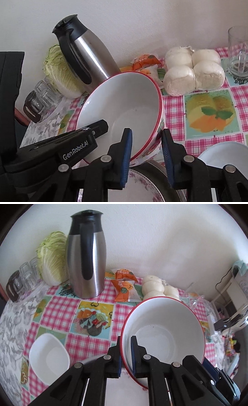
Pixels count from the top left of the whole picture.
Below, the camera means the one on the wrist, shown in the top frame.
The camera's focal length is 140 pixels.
the floral-rimmed plate at [145, 197] depth from viewpoint - 18.9 cm
the dark metal dish at [174, 193] depth from viewpoint - 15.5 cm
the spot at pixel [157, 48] depth from viewpoint - 47.8 cm
the small white bowl at [234, 159] depth from viewpoint - 14.8 cm
the spot at pixel [173, 133] depth from viewpoint - 27.7 cm
the spot at pixel [106, 103] depth from viewpoint - 19.0 cm
